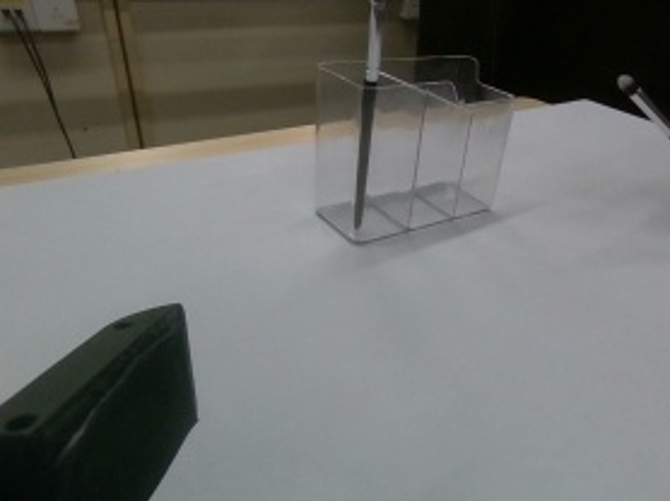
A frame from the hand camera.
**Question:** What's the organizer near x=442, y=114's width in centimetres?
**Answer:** 13.0 centimeters

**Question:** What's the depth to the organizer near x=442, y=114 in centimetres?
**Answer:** 32.2 centimeters

